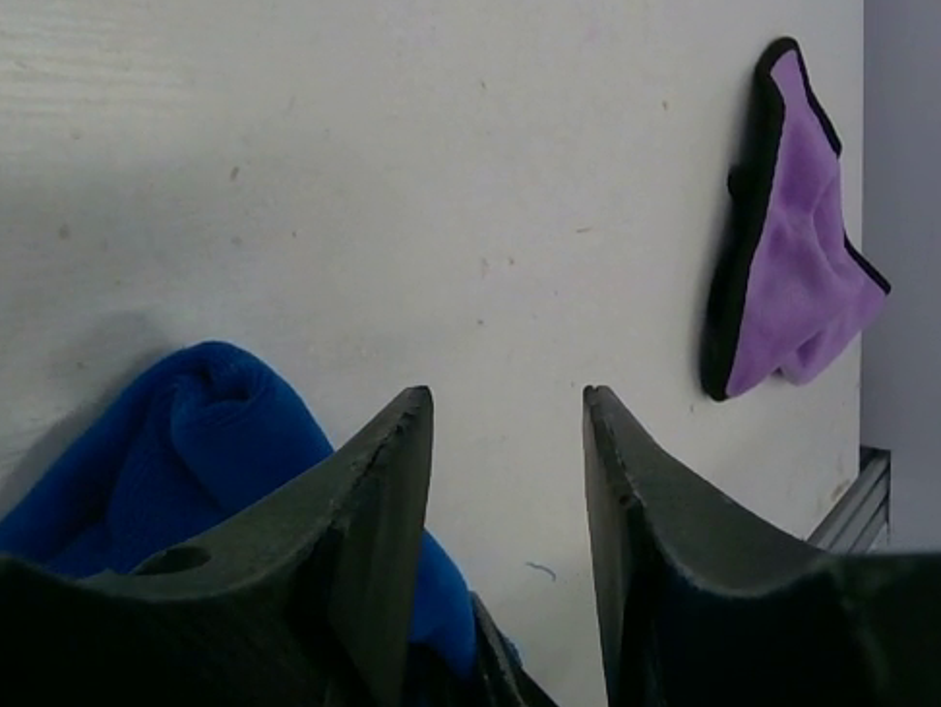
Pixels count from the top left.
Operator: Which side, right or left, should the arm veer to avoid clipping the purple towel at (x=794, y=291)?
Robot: left
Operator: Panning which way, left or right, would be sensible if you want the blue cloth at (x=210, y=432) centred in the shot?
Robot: left
